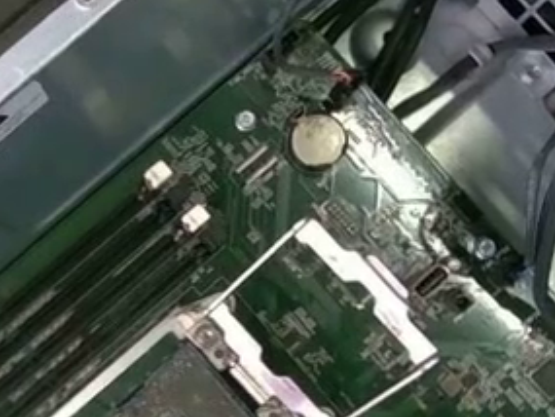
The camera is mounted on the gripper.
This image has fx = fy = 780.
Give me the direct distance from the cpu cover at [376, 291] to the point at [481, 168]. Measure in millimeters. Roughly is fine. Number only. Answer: 70
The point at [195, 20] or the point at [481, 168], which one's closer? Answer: point at [195, 20]
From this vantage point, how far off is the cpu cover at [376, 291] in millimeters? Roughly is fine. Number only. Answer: 289
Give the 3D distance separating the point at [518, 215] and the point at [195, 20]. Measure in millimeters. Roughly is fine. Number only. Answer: 167
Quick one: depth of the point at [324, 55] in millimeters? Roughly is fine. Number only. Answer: 303
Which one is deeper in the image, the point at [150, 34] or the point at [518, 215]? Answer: point at [518, 215]
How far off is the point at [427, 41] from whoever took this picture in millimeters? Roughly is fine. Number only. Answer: 328
